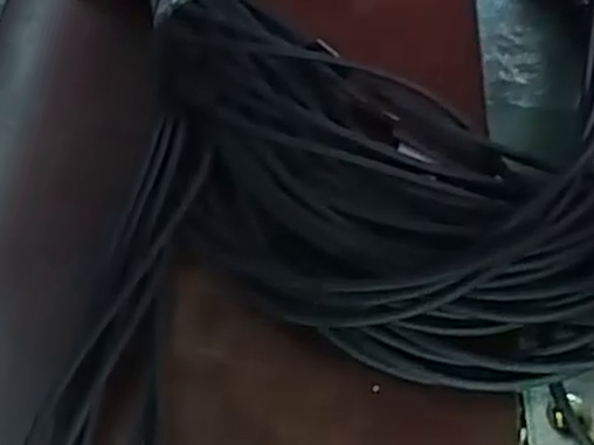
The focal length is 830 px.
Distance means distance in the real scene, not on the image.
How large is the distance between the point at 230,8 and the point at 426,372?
16.9 cm

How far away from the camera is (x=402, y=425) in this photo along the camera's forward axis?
299 mm

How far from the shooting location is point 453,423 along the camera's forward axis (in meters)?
0.30

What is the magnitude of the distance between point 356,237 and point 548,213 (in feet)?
0.23

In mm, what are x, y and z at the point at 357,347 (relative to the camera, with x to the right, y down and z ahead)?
(21, 44, 306)

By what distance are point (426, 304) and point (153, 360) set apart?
0.10 m

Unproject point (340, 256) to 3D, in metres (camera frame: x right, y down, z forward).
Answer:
(0.016, 0.012, 0.309)

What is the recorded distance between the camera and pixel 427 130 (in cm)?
33.4

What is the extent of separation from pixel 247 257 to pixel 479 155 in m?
0.10

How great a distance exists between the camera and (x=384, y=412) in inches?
11.84

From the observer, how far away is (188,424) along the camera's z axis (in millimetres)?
297

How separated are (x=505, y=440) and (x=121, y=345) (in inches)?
5.39

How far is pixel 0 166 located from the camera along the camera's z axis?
0.37 m

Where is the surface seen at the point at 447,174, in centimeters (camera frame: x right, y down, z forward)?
(5.8, -1.9, 32.8)

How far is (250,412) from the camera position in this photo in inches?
11.82

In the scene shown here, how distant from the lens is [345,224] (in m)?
0.31

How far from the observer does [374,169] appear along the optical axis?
0.32 m

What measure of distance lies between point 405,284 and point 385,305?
10 millimetres
